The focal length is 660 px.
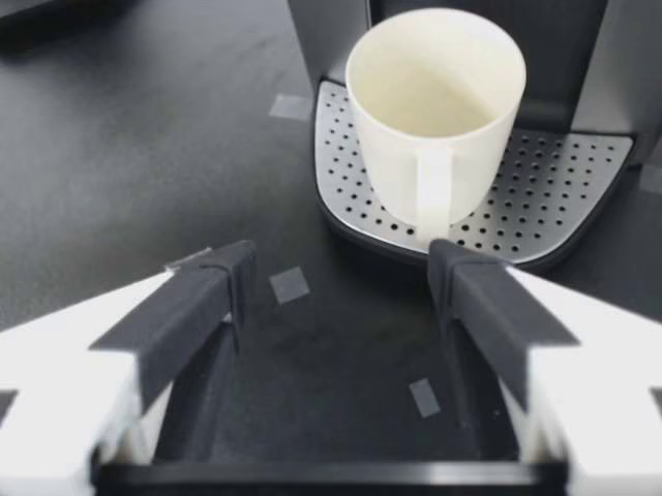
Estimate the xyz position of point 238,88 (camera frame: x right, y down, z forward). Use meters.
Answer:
(-0.062, -0.117, 0.457)

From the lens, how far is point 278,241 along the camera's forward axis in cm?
39.2

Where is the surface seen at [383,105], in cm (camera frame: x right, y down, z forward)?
(2.8, -7.8, 33.8)

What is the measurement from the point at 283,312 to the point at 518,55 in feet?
0.593

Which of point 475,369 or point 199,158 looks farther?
point 199,158

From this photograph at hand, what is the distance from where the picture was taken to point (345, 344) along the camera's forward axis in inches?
14.05

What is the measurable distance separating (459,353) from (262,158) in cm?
33.5

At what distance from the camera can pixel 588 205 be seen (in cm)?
34.6

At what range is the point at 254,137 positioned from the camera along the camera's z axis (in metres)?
0.433

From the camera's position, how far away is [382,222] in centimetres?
35.5

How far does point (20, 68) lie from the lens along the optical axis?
1.602 feet

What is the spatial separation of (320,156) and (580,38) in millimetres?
149

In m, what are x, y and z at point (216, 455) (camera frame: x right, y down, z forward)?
(-0.056, 0.100, 0.333)

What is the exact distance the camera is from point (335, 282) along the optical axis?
14.79 inches

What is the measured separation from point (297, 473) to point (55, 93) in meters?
0.474

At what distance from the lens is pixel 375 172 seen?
12.90 inches

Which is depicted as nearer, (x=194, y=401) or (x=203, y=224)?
(x=194, y=401)

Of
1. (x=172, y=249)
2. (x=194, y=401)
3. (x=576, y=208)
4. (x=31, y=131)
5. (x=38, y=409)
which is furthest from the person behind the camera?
(x=31, y=131)

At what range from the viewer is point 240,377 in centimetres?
35.4

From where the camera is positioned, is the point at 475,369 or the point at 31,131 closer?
the point at 475,369

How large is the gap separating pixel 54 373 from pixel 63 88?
460 millimetres

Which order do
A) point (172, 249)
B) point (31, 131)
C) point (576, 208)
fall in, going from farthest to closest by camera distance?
point (31, 131)
point (172, 249)
point (576, 208)

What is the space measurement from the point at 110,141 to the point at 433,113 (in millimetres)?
221
